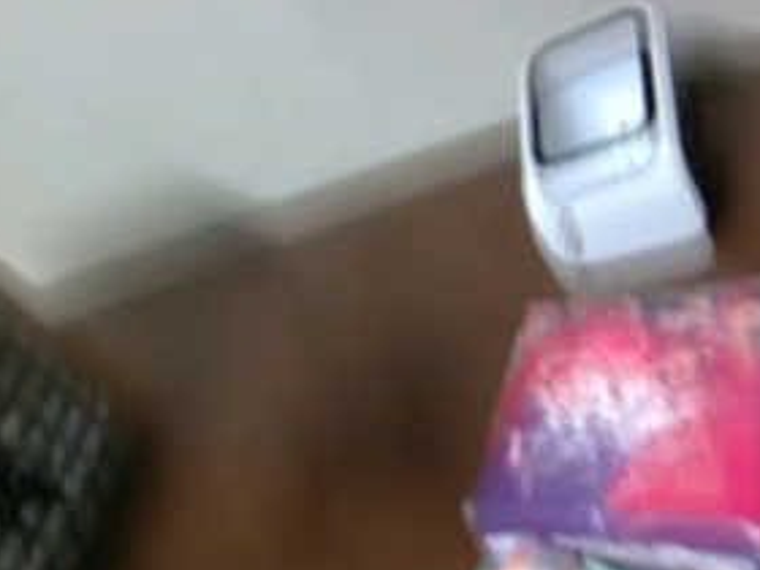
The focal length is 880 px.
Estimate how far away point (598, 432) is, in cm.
36.4
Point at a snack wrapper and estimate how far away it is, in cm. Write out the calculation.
Pixel: (652, 424)
Edges: (621, 565), (701, 288)
Apparent span = √((701 - 621)² + (565 - 288)²) = 288 px
True span ≈ 12.4 cm
Distance from the camera = focal length × true span / apparent span = 880 × 12.4 / 288 = 37.9 cm
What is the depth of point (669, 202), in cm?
45.0
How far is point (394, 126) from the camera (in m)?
0.692
